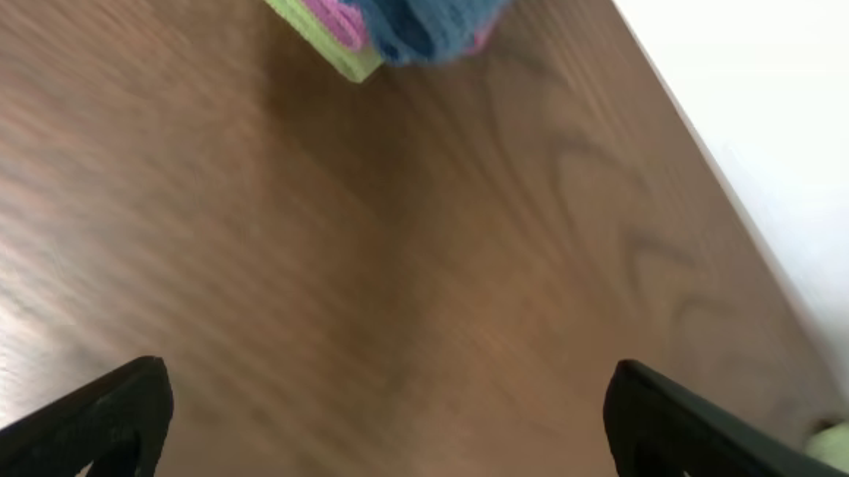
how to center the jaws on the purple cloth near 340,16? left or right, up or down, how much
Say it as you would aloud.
two centimetres to the left and six centimetres up
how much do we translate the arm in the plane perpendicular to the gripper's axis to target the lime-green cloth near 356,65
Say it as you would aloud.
one centimetre to the left and four centimetres up
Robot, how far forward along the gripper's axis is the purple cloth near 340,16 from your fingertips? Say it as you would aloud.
fifteen centimetres
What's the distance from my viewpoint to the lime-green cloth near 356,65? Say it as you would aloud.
twenty-three centimetres
